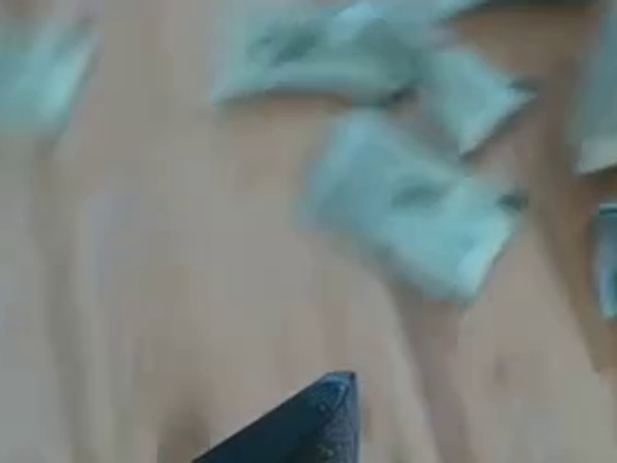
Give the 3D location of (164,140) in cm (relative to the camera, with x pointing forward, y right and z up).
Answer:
(24.0, -4.3, 2.8)

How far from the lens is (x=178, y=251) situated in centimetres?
22.3

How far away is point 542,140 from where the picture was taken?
19.6 centimetres

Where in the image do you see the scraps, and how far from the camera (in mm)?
(412, 198), 198 mm

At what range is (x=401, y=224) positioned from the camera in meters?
0.20

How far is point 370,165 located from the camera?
204 millimetres

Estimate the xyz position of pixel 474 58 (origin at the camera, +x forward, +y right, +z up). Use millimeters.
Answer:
(209, 49, 51)

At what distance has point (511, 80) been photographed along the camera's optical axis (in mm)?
205

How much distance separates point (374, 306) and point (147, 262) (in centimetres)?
7.1

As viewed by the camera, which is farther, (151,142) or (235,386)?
(151,142)

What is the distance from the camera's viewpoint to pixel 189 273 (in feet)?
0.72

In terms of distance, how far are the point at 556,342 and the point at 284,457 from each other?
4.56 inches

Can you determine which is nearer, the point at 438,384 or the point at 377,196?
the point at 438,384

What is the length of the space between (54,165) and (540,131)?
153 mm

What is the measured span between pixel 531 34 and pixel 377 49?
0.152 feet

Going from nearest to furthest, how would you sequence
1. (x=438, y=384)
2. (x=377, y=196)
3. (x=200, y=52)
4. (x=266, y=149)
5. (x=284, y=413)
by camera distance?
(x=284, y=413) → (x=438, y=384) → (x=377, y=196) → (x=266, y=149) → (x=200, y=52)

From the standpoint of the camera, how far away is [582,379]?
168mm

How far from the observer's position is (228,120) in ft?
0.77
